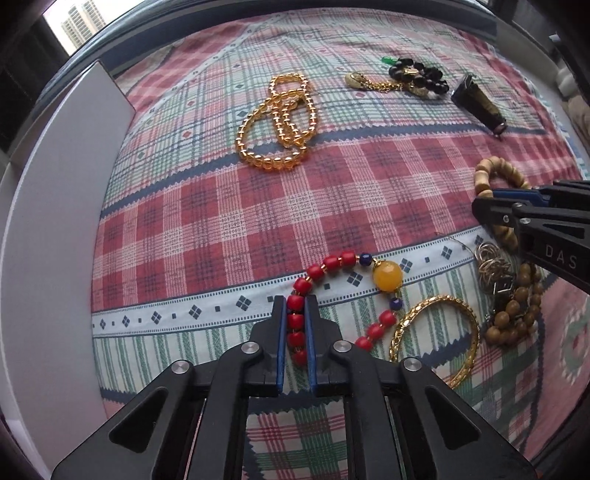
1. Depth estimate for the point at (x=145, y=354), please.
120 mm
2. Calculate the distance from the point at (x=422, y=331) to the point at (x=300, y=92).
199 mm
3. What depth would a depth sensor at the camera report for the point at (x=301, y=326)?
114 mm
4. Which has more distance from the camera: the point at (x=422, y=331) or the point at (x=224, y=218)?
the point at (x=224, y=218)
